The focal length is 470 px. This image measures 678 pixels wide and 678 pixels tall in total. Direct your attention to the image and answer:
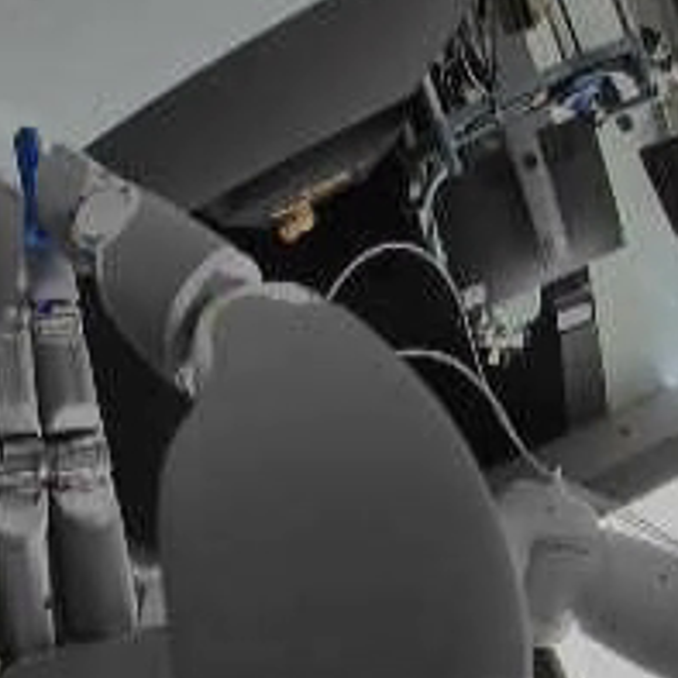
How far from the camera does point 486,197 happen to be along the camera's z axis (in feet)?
3.978

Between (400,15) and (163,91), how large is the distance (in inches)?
7.00

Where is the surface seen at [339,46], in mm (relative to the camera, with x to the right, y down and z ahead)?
(11, -162, 311)

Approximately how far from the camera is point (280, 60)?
0.280m

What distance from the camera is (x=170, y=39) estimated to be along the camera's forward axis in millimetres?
173

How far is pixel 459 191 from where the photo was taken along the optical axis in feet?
4.100

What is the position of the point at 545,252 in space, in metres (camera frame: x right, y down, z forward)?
(0.533, -0.169, 1.177)

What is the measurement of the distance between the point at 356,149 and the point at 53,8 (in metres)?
1.384

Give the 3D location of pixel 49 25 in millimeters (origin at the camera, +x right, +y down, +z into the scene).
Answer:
(-84, -84, 114)

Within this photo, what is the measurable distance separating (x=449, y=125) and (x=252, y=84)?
37.82 inches

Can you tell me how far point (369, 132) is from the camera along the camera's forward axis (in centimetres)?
134.8

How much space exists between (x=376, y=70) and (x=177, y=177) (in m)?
0.209

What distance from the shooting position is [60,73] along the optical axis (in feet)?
0.470

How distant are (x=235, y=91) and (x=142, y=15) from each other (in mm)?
154

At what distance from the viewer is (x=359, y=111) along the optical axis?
56.7 centimetres

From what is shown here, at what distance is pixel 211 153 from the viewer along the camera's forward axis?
0.418 m

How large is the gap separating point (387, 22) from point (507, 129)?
93.5 centimetres

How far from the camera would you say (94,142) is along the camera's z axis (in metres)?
0.237
